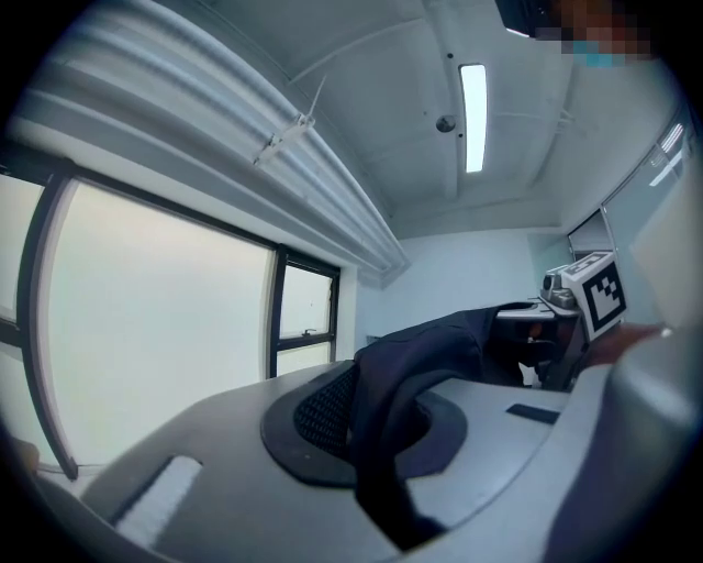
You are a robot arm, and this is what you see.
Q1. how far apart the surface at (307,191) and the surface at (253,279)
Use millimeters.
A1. The real-world distance between the surface at (307,191) and the surface at (253,279) is approximately 801mm.

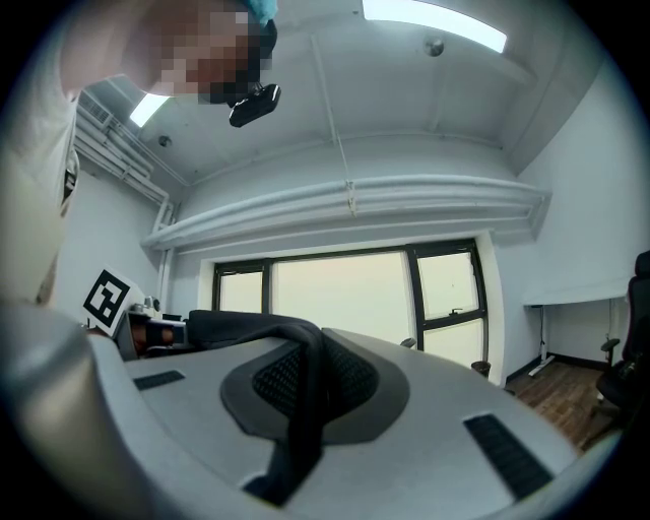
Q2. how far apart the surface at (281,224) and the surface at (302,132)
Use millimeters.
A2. The real-world distance between the surface at (281,224) and the surface at (302,132) is approximately 1270mm.

